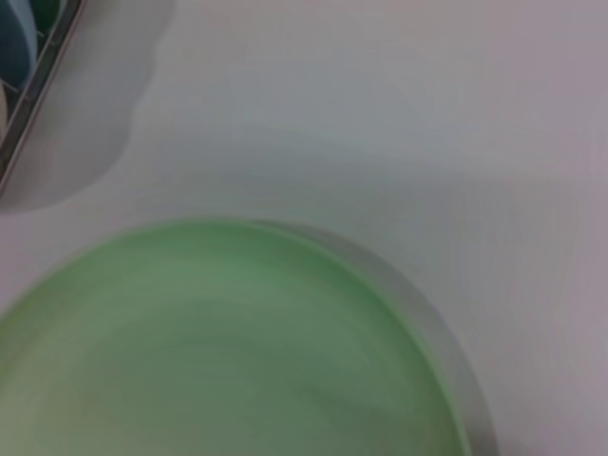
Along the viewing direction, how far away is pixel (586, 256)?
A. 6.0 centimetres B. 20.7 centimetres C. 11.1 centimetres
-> B. 20.7 centimetres
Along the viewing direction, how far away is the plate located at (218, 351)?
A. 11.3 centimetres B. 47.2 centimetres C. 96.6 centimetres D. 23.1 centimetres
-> D. 23.1 centimetres
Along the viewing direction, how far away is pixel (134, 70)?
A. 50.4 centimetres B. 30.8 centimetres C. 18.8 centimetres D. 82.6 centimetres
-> B. 30.8 centimetres
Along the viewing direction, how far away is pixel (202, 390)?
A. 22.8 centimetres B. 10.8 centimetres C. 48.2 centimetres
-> A. 22.8 centimetres
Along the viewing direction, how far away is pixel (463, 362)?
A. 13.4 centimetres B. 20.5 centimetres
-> B. 20.5 centimetres
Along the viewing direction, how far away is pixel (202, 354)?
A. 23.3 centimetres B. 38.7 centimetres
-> A. 23.3 centimetres
